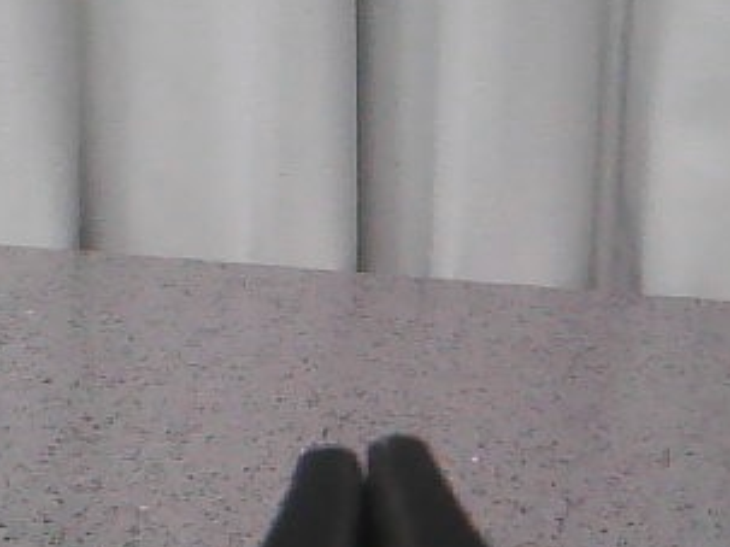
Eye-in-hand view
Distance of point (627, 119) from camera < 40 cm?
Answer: No.
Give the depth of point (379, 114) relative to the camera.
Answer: 69.6 cm.
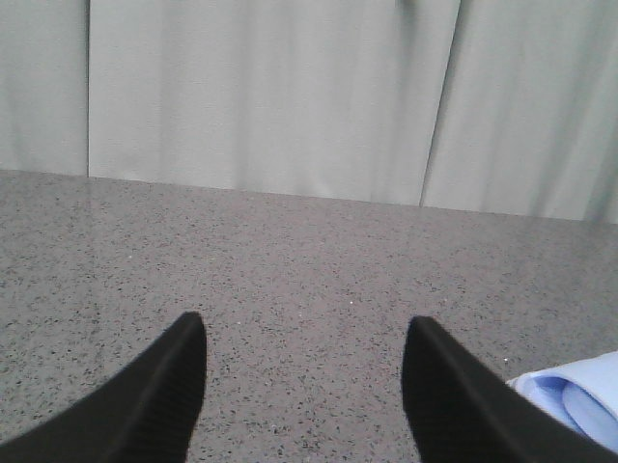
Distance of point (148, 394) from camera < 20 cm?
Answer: Yes.
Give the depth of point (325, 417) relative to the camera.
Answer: 29.6 cm.
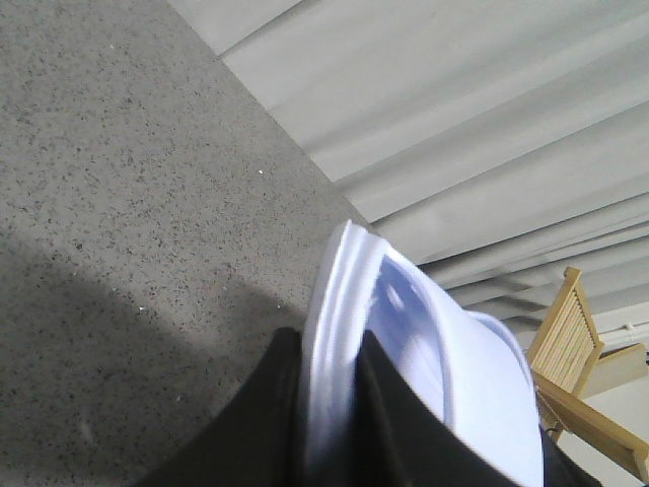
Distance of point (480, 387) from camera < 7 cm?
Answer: No.
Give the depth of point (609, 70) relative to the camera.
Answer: 61.5 cm.
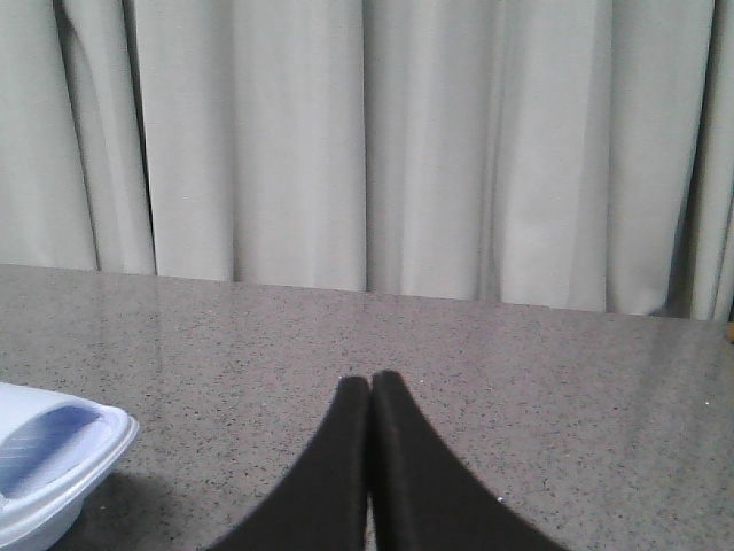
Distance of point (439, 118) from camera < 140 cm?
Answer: Yes.
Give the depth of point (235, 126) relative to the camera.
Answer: 68.7 cm.
